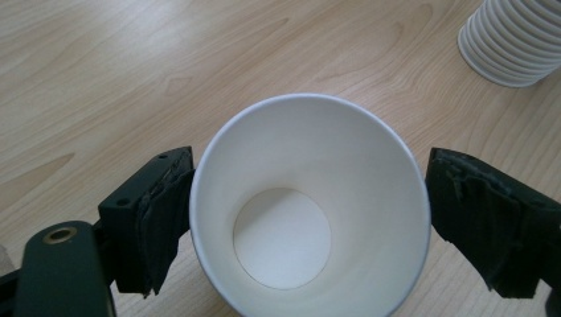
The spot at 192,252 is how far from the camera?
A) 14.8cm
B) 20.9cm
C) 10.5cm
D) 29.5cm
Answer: A) 14.8cm
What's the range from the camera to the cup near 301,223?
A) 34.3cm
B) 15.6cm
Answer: B) 15.6cm
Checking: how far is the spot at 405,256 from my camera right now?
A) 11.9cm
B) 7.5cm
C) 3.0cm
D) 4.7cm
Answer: B) 7.5cm
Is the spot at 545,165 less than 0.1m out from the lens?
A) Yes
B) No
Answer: B) No
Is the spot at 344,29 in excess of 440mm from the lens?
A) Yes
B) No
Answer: B) No
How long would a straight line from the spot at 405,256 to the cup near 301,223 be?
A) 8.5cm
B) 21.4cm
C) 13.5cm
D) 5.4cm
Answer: A) 8.5cm
